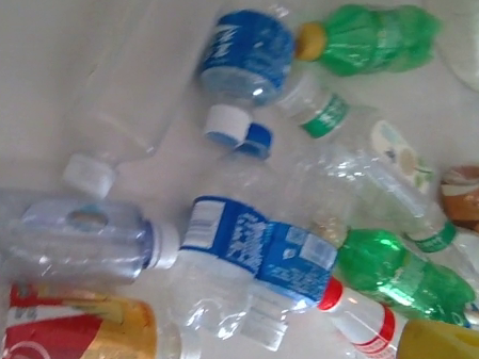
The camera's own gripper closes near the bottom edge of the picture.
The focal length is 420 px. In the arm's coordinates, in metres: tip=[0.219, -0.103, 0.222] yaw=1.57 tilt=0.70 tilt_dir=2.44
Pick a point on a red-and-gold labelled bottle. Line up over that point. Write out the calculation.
Red-and-gold labelled bottle: pixel (79, 347)
Going straight down, the gripper lands at: (52, 267)
Error right in the image ~ 0.014 m
Error up in the image ~ -0.044 m
Image right, in the arm's axes = (cos(yaw), sin(yaw)) = (cos(1.57), sin(1.57)) = (0.001, 1.000)
Image up, in the arm's axes = (-sin(yaw), cos(yaw)) = (-1.000, 0.001)
Move = error right * image right + error up * image up = 0.014 * (0.001, 1.000) + (-0.044) * (-1.000, 0.001) = (0.044, 0.014) m
New position = tip + move = (0.219, -0.103) + (0.044, 0.014) = (0.263, -0.089) m
Length of the move = sqrt(0.044**2 + 0.014**2) = 0.046 m
Lined up to begin with (within 0.02 m)? 0.046 >= 0.02, so no
